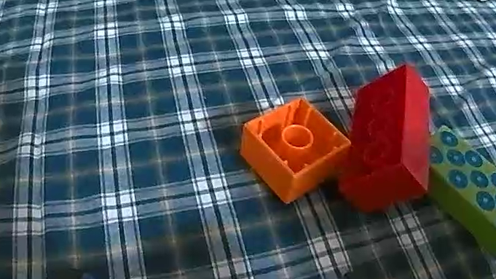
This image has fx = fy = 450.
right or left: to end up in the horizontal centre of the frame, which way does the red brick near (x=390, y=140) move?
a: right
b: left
b: left
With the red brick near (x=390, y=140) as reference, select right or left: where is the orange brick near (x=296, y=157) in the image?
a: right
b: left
b: left
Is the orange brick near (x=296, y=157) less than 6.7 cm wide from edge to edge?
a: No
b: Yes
b: Yes
